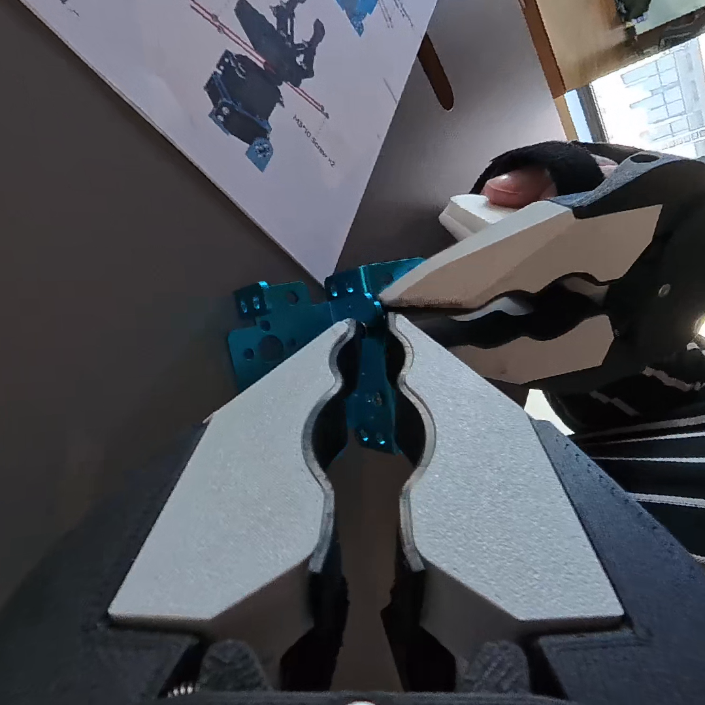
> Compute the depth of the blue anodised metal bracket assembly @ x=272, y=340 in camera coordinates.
I'd estimate 15.6 cm.
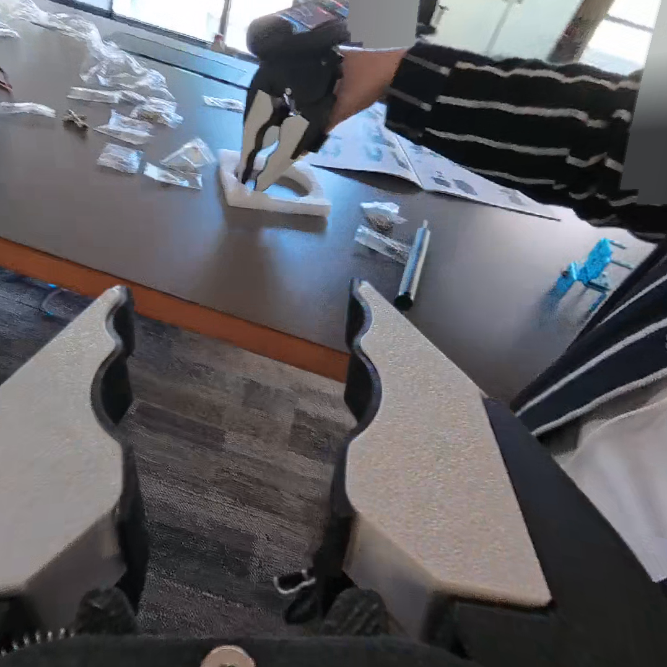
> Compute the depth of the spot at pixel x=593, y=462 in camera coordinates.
I'd estimate 31.4 cm.
